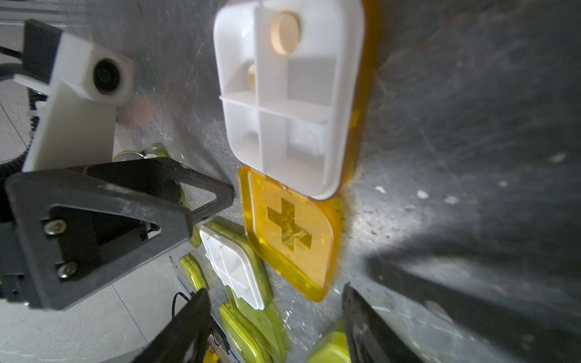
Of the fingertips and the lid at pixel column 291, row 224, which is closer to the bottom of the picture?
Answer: The fingertips are closer to the bottom edge than the lid at pixel column 291, row 224.
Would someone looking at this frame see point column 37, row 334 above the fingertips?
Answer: No.
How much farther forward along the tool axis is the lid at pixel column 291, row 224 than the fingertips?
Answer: 1.5 in from the fingertips.
